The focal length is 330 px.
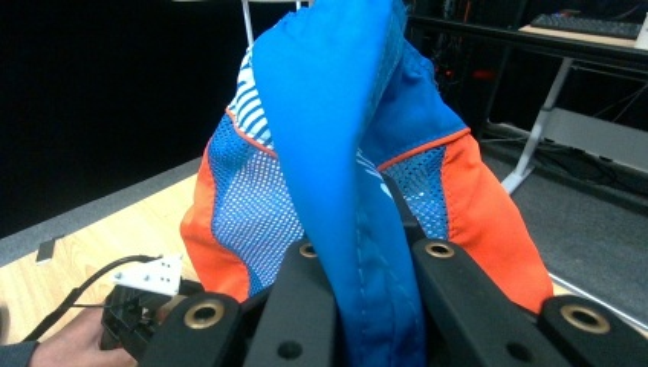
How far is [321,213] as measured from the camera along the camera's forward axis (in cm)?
7.1

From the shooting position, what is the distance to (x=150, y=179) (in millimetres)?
1586

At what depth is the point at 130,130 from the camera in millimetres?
1400

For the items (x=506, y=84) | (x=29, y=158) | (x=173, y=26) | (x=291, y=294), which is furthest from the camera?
(x=506, y=84)

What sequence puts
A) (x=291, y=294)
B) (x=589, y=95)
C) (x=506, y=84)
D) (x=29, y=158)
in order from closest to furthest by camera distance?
(x=291, y=294) < (x=29, y=158) < (x=589, y=95) < (x=506, y=84)

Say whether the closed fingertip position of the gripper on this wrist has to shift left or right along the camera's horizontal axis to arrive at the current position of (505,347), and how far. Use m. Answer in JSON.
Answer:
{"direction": "right", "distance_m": 0.018}

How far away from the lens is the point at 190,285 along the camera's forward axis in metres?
0.453

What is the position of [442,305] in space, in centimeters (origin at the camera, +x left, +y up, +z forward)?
(-2.2, -2.2, 6.0)

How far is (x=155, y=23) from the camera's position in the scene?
4.206 feet

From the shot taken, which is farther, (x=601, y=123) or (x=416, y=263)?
(x=601, y=123)

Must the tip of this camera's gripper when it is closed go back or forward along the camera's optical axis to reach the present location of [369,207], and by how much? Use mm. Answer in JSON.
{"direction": "back", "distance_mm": 35}

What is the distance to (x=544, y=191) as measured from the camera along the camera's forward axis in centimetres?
159.7

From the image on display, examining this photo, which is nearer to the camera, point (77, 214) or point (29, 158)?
point (29, 158)

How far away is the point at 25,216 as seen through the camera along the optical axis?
126.0 cm

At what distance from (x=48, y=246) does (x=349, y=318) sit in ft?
2.302

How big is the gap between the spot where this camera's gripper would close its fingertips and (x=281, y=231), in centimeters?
2.6

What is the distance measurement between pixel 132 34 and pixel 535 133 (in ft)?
5.773

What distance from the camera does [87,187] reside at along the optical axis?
4.527 ft

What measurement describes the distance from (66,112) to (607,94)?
225.9cm

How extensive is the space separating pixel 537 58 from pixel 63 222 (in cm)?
238.5

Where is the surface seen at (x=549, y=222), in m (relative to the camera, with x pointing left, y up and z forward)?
(-0.979, -0.171, 1.429)

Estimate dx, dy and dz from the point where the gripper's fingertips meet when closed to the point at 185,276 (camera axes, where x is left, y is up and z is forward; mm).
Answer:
(223, -138, 404)

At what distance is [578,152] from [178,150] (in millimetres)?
2075

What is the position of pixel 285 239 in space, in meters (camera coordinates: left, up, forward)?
(0.014, -0.020, 0.117)

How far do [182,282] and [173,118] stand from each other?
124.4cm

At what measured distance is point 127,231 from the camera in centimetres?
59.6

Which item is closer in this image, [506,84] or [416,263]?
[416,263]
